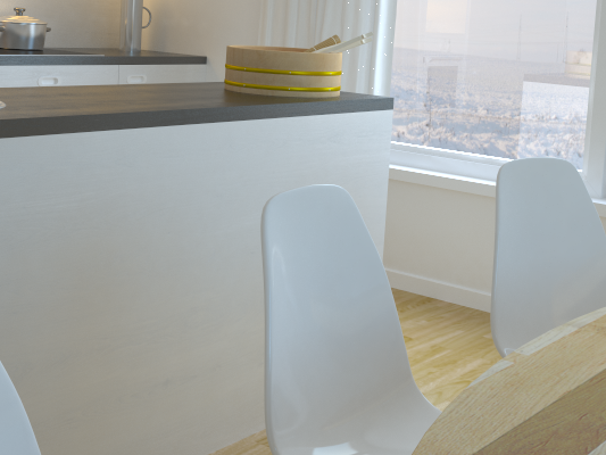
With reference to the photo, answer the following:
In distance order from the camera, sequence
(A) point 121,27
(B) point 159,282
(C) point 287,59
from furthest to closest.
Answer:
1. (A) point 121,27
2. (C) point 287,59
3. (B) point 159,282

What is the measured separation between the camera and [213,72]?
511cm

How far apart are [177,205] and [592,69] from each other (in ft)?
6.97

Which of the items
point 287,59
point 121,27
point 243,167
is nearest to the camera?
point 243,167

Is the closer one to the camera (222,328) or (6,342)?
(6,342)

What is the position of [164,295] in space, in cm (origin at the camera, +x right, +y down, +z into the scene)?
(-35, 17, 258)

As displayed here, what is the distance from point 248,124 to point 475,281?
6.33ft

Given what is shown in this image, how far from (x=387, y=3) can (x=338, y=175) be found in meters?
1.54

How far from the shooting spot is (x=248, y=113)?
2.70 meters

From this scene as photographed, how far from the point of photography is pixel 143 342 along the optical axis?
2550 millimetres

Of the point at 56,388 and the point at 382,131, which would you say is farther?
the point at 382,131

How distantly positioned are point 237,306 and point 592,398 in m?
1.55

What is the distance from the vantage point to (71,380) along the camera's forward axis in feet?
7.81

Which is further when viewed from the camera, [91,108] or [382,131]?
[382,131]

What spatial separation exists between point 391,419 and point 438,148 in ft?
8.84

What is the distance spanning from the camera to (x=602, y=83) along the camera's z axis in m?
3.94

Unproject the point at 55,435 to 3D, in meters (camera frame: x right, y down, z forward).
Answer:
(-0.57, 0.47, 2.37)

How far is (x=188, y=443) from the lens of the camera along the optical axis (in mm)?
2757

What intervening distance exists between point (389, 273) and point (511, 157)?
78 cm

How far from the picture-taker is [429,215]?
14.6 feet

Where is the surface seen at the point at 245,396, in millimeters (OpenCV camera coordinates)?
(-164, 470, 2919)

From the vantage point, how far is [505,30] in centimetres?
420

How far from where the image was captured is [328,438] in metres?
1.79
